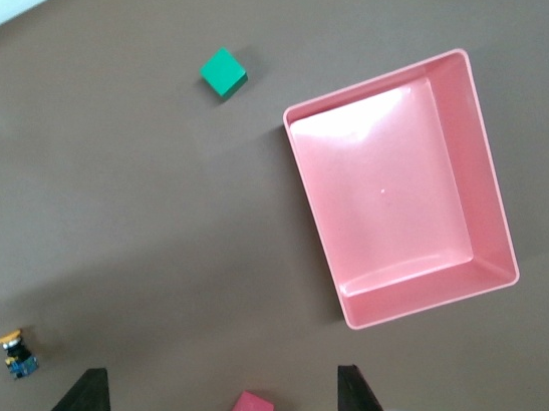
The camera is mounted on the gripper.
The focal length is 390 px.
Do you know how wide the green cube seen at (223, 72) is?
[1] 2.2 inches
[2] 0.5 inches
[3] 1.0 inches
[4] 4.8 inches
1
